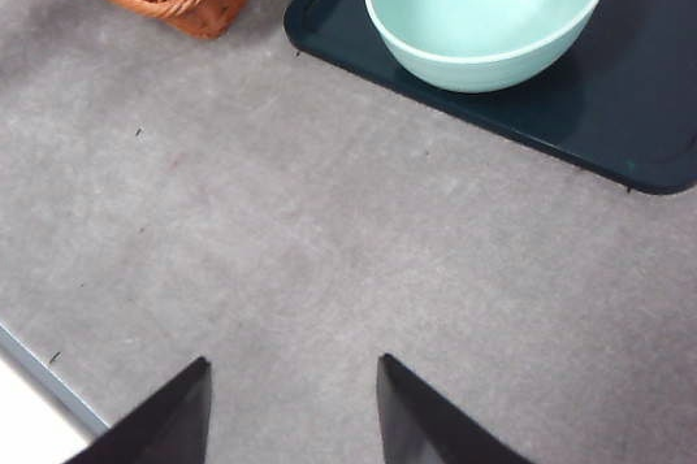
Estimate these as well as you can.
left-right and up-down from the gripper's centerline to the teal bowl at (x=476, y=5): right by 11.4 centimeters and up by 7.3 centimeters
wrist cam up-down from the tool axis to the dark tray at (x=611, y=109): up by 2.1 centimeters
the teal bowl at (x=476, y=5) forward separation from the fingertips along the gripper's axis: 28.4 centimeters
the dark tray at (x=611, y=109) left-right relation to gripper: right
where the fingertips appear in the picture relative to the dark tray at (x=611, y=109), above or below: below
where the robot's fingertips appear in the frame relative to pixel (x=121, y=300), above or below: below
